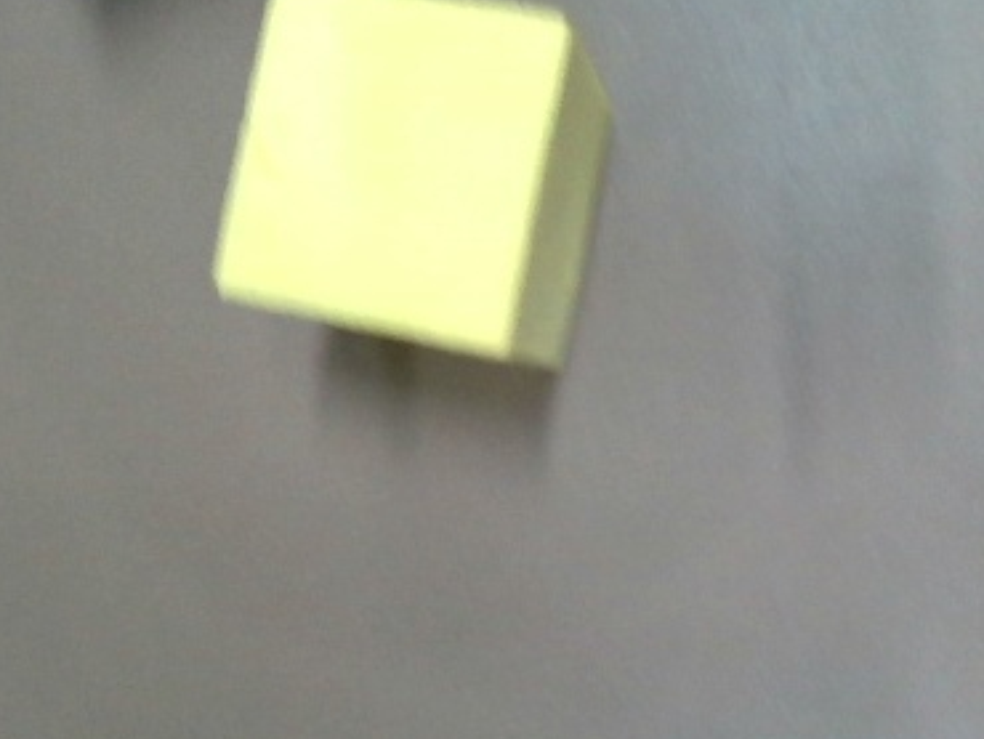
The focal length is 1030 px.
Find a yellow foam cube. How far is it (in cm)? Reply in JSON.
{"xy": [424, 136], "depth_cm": 19.4}
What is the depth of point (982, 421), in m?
0.242
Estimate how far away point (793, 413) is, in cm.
24.7
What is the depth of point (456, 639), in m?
0.258
